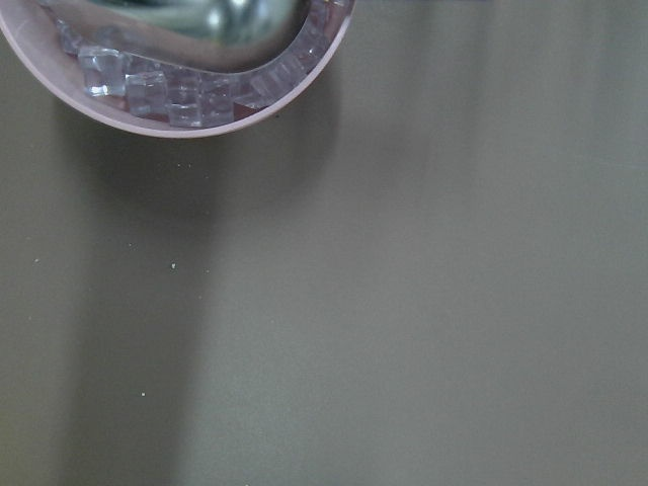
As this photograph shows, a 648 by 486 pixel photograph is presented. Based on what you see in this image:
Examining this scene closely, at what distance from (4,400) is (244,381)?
176mm

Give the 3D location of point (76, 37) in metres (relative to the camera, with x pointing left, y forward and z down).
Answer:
(0.147, 0.276, -0.121)

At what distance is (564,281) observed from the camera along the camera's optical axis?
0.362 metres

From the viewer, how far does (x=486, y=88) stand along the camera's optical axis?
35.4 centimetres

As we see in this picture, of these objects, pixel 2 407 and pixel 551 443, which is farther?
pixel 551 443

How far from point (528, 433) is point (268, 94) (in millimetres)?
318

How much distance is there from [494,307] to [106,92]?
1.006 ft

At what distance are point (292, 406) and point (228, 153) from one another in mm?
196

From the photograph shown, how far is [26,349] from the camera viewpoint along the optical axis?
343 millimetres

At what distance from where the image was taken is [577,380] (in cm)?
36.6

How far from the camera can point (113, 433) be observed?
34.8cm

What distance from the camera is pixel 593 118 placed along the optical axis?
359 mm

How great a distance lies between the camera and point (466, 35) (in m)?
0.351

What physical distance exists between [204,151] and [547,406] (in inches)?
12.91

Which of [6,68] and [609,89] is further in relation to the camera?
[609,89]

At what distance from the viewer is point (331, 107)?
1.142 ft

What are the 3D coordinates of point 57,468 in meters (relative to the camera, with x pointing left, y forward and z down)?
(0.200, 0.347, 0.169)

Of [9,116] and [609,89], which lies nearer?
[9,116]

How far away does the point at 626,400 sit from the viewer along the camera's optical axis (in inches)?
14.52

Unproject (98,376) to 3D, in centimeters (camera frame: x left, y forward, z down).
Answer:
(16.8, 34.6, 10.0)

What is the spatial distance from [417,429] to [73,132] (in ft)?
1.113
